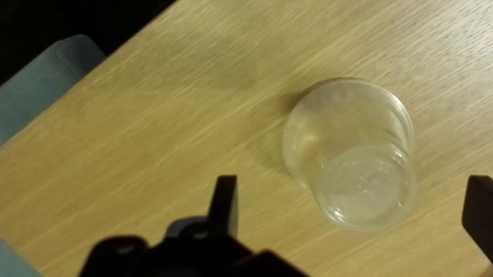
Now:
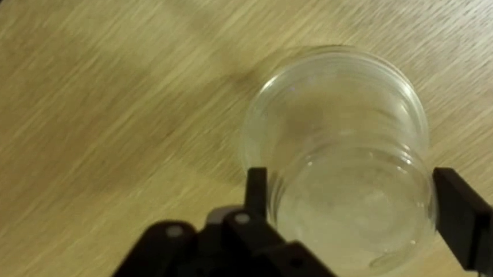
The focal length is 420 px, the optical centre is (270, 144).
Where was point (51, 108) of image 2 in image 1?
[152, 116]
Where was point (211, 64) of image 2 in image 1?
[276, 98]
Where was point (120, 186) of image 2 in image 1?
[191, 179]
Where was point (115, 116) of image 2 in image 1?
[198, 127]
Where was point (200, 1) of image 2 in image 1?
[276, 54]
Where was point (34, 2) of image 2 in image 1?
[157, 41]
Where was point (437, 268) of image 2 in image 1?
[419, 267]
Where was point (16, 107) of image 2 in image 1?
[126, 113]
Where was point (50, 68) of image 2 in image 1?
[158, 88]
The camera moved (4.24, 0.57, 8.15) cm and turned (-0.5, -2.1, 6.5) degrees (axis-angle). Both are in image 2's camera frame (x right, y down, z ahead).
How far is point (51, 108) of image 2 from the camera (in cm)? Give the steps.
In image 1: (152, 116)
Lens distortion: small
Without the rotation = (152, 116) rotated by (0.5, 2.1, -6.5) degrees = (166, 125)
Disparity in x = 166 - 51 = 115 px
Pixels from centre = 166 - 270 = -104 px
Depth = (focal length * move right - pixels from centre * move ahead) / disparity = (420 * 4.24 - (-104) * 8.15) / 115 = (1780.8 - (-847.6)) / 115 = 2628.4 / 115 = 22.9 cm
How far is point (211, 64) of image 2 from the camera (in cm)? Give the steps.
In image 1: (276, 98)
Lens distortion: small
Without the rotation = (276, 98) rotated by (0.5, 2.1, -6.5) degrees = (286, 93)
Disparity in x = 286 - 211 = 75 px
Pixels from centre = 286 - 270 = 16 px
Depth = (focal length * move right - pixels from centre * move ahead) / disparity = (420 * 4.24 - 16 * 8.15) / 75 = (1780.8 - 130.4) / 75 = 1650.4 / 75 = 22.0 cm
